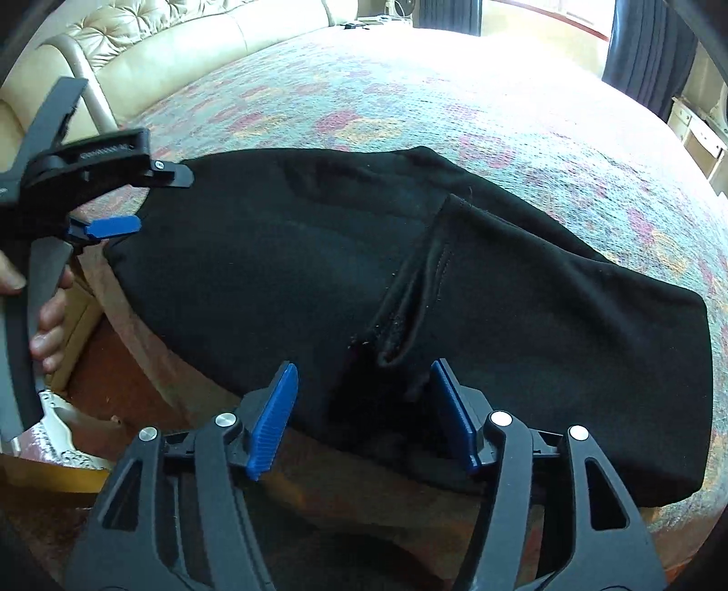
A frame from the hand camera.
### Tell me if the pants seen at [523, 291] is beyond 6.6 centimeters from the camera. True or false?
True.

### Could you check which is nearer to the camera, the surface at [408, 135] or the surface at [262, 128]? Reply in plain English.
The surface at [408, 135], by the look of it.

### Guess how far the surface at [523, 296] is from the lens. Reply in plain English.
Somewhere near 16.3 centimeters.

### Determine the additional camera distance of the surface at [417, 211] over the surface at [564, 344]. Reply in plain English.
About 6.6 centimeters further away.

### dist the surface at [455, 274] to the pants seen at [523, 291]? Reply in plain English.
Close to 4.8 centimeters.

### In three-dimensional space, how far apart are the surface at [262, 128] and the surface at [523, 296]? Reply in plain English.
Around 43.2 centimeters.

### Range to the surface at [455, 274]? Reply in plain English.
About 17.1 centimeters.

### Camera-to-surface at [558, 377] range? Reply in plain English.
It's 13.9 centimeters away.

